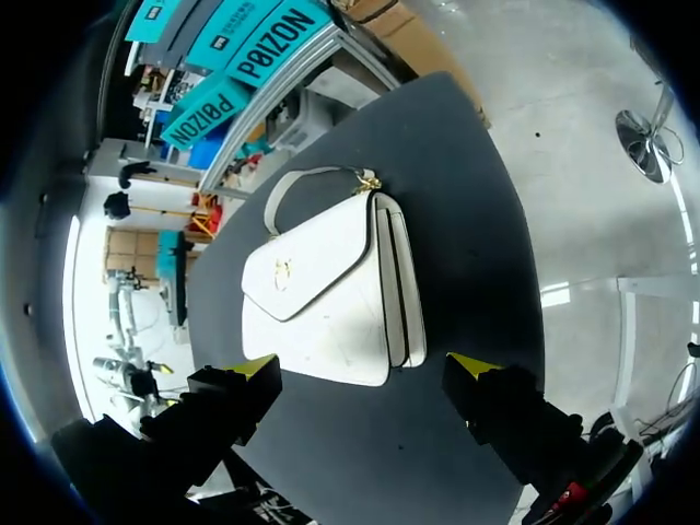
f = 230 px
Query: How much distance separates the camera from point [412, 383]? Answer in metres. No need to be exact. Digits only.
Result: 0.17
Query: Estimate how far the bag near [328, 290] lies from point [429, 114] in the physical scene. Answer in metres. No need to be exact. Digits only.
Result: 0.18
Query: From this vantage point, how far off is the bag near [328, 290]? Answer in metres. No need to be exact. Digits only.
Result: 0.16
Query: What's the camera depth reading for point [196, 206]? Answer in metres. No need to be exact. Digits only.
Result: 2.95
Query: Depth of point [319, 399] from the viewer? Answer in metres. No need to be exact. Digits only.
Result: 0.24
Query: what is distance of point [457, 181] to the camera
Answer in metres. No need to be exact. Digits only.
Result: 0.16
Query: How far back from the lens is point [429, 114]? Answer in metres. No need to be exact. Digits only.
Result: 0.17
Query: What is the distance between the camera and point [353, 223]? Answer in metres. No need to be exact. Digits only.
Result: 0.15
